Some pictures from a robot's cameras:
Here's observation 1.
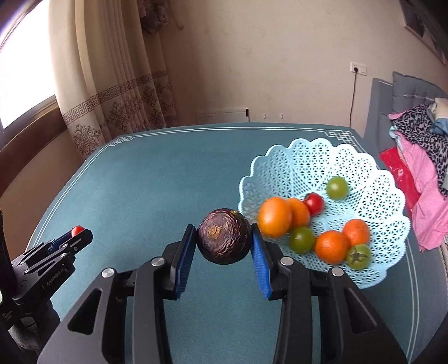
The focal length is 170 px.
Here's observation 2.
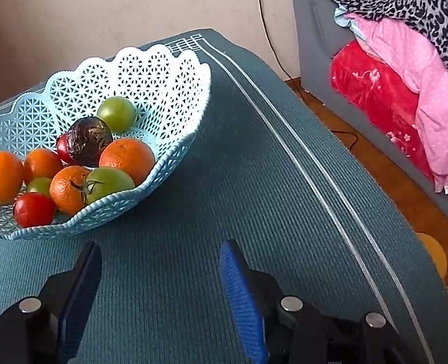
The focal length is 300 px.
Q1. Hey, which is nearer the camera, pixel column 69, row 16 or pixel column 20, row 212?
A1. That's pixel column 20, row 212.

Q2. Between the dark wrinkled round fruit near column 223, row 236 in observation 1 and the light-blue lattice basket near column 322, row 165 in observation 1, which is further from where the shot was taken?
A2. The light-blue lattice basket is further.

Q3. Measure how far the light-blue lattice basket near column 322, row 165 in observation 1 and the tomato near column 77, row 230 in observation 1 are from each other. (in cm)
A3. It's about 35.7 centimeters.

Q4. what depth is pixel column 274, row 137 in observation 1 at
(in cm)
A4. It's roughly 37.2 centimeters from the lens.

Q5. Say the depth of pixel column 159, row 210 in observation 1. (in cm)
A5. It's roughly 25.0 centimeters from the lens.

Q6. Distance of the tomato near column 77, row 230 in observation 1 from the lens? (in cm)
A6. Looks like 15.3 centimeters.

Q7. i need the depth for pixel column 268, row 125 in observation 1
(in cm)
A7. 42.1 centimeters.

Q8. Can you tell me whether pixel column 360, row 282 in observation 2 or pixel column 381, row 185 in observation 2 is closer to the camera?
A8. Pixel column 360, row 282 in observation 2, I think.

